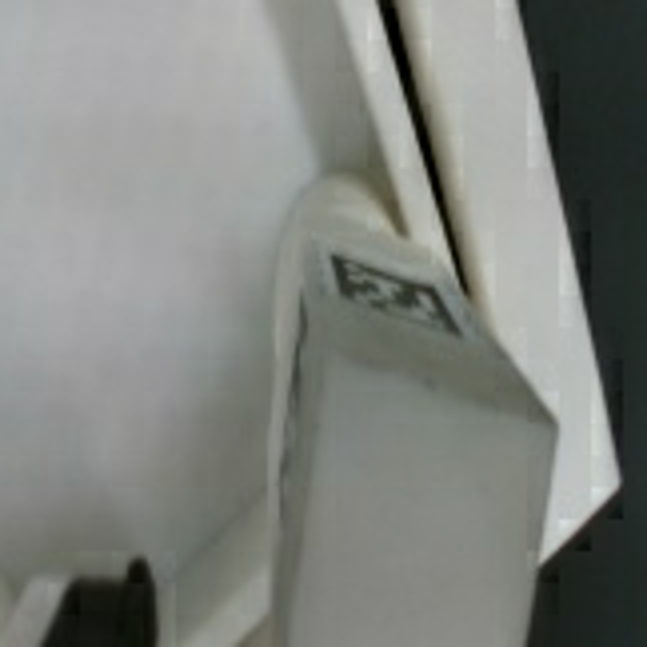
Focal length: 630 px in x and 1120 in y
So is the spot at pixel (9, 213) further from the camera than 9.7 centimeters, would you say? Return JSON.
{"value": true}
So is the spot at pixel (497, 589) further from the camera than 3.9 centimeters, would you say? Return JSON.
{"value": true}
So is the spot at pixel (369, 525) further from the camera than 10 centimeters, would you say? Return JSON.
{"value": false}
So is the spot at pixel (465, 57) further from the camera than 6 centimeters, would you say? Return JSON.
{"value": true}
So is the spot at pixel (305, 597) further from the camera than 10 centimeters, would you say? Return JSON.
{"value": false}
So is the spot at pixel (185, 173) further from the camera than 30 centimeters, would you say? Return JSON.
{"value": false}
